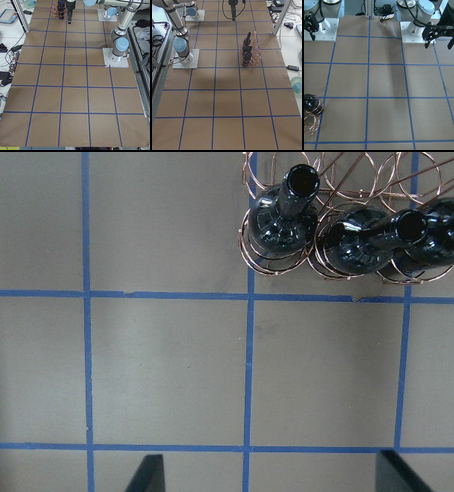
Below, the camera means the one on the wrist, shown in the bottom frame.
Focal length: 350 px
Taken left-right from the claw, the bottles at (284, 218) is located 2.8 centimetres right.
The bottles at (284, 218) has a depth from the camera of 32.6 centimetres.
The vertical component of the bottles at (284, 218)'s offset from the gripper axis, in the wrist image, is 14.9 centimetres up.
